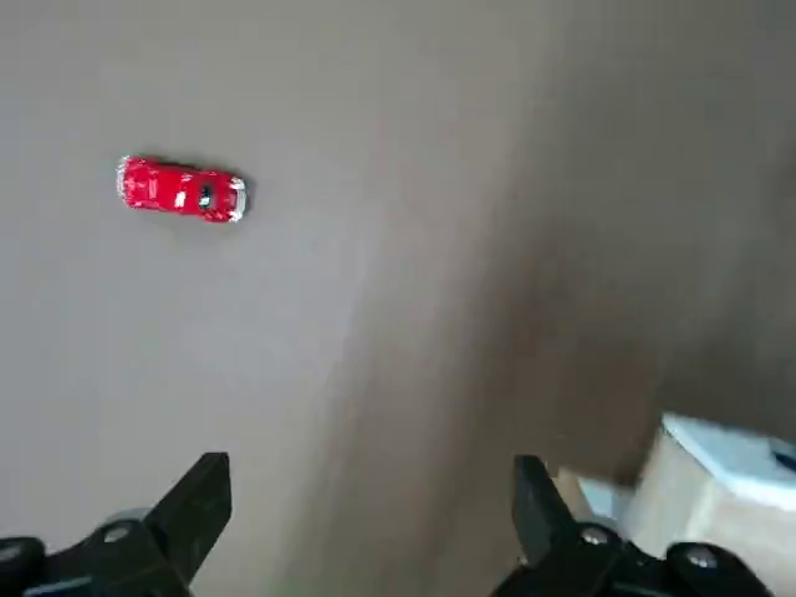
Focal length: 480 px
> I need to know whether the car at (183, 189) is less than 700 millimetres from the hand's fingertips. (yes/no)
yes
